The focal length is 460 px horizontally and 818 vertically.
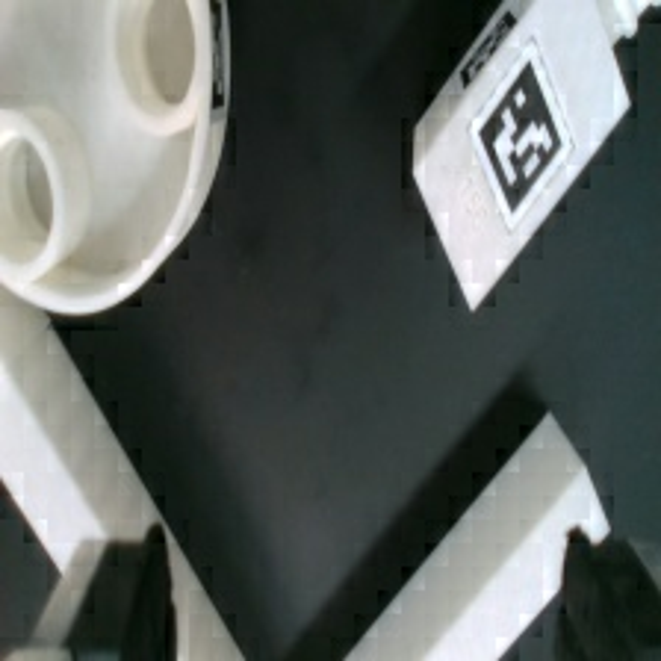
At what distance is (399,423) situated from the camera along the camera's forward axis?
0.20m

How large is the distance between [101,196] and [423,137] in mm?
120

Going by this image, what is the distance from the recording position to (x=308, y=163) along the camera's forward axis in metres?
0.19

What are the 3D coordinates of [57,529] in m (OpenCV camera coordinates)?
(-0.105, 0.043, 0.177)

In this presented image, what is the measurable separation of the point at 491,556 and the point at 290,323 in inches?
3.88

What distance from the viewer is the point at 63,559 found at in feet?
0.59

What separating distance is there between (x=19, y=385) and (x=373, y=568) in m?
0.15

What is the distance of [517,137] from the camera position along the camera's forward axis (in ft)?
0.50

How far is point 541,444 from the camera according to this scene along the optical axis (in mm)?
202

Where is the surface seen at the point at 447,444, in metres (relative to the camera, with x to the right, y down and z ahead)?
(0.050, 0.030, 0.208)

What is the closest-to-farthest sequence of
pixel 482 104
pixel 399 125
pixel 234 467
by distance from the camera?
pixel 482 104
pixel 399 125
pixel 234 467

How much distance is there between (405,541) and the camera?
215 millimetres

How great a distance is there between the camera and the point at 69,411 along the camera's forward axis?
0.18 m

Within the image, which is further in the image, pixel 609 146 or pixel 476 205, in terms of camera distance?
pixel 609 146

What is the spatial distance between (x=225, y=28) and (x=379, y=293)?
0.08m

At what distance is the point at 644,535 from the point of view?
8.64 inches

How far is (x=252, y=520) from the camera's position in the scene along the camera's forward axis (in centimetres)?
21.1

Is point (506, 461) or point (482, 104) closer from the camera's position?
point (482, 104)

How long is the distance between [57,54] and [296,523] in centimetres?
14.1

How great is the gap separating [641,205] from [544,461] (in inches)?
2.84

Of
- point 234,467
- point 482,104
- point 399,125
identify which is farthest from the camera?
point 234,467

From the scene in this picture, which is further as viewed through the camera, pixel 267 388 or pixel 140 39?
pixel 267 388

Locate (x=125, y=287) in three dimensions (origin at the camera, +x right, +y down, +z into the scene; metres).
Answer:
(-0.072, -0.007, 0.160)
